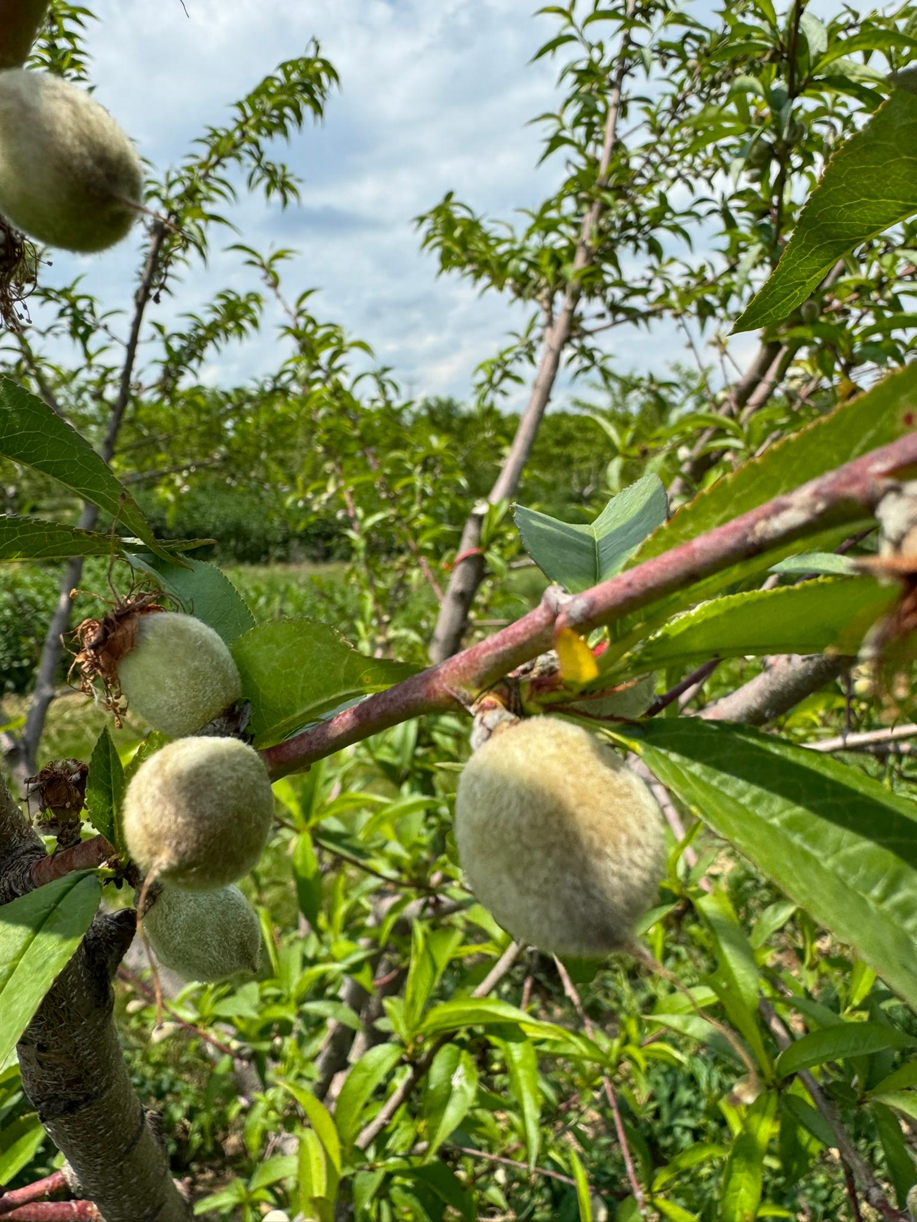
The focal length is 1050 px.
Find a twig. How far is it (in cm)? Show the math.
Position in the image: (433, 1052)
Opposite edges: (357, 1148), (516, 945)
Size in pixels = √((516 − 357)² + (1148 − 945)²) = 258 px
True size ≈ 7.4 cm
Distance from the camera = focal length × true size / size in pixels = 1050 × 7.4 / 258 = 30.1 cm
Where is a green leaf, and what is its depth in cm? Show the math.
Position in the image: (773, 623)
Opposite edges: (636, 653), (895, 599)
Size in pixels = √((895 − 636)² + (653 − 599)²) = 265 px
True size ≈ 3.1 cm
Distance from the camera = focal length × true size / size in pixels = 1050 × 3.1 / 265 = 12.3 cm
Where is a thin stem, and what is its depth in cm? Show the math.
Position in the image: (608, 1091)
Opposite edges: (556, 957), (645, 1216)
Size in pixels = √((645 − 556)² + (1216 − 957)²) = 274 px
True size ≈ 7.8 cm
Distance from the camera = focal length × true size / size in pixels = 1050 × 7.8 / 274 = 29.9 cm
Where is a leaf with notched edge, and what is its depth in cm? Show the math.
Position in the image: (303, 676)
Opposite edges: (242, 681), (411, 666)
Size in pixels = √((411 − 242)² + (681 − 666)²) = 170 px
True size ≈ 2.3 cm
Distance from the camera = focal length × true size / size in pixels = 1050 × 2.3 / 170 = 14.2 cm
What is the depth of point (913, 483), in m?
0.088
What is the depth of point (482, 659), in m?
0.123
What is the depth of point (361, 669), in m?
0.141
